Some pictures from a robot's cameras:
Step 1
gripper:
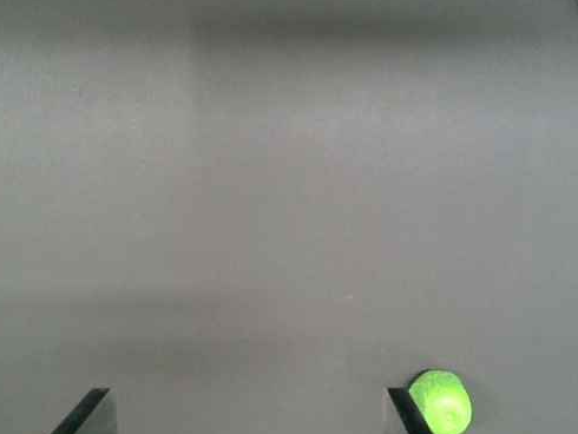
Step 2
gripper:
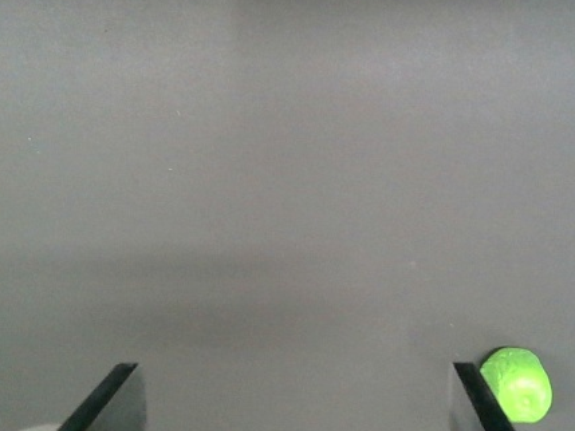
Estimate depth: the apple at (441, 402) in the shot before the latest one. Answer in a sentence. The camera is 53.5 centimeters from the apple at (441, 402) in the shot before the latest one.
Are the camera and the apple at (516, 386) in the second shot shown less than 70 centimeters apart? Yes
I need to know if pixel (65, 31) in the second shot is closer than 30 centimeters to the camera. No
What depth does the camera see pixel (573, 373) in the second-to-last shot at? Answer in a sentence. The depth is 60.4 centimeters.
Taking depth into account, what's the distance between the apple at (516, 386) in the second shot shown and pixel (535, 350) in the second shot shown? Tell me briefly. Roughly 8.3 centimeters.
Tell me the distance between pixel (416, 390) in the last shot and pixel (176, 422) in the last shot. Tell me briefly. Close to 29.5 centimeters.
